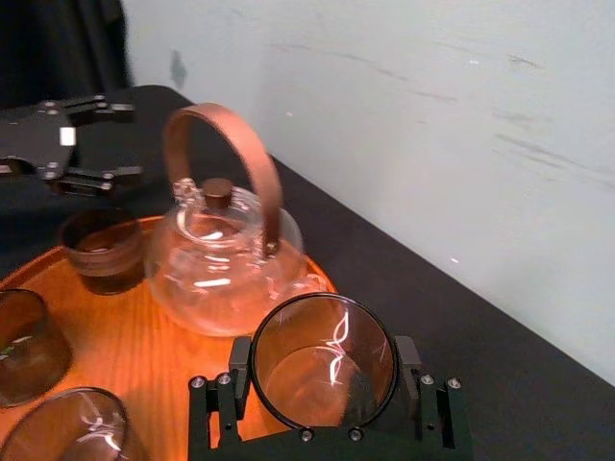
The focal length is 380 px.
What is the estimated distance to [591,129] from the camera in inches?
10.93

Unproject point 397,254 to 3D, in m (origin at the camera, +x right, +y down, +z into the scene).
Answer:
(0.102, 0.022, 0.440)

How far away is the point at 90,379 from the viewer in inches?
11.76

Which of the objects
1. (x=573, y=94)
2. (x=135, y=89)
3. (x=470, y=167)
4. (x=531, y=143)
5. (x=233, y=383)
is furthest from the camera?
(x=135, y=89)

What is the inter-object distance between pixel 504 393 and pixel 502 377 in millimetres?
15

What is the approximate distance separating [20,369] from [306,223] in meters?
0.31

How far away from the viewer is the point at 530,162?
318 millimetres

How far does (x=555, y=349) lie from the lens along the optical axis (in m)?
0.35

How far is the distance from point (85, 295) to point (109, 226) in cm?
7.1

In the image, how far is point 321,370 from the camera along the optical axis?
198 millimetres

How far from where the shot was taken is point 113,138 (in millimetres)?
609

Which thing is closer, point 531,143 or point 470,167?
point 531,143

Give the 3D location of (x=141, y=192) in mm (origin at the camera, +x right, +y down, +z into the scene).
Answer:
(-224, -59, 503)

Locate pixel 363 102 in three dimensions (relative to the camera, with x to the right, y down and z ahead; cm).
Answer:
(6.1, -15.1, 42.4)

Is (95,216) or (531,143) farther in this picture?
(95,216)

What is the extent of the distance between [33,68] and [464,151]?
925mm

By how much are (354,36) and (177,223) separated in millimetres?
269

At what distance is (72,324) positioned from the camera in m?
0.34

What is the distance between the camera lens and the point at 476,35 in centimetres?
31.0

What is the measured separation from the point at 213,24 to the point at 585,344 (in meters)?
0.64

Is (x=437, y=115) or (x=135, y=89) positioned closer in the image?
(x=437, y=115)

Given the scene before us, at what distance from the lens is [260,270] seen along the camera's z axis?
30.3cm

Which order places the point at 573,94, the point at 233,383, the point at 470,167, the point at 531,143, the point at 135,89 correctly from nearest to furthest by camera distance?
1. the point at 233,383
2. the point at 573,94
3. the point at 531,143
4. the point at 470,167
5. the point at 135,89
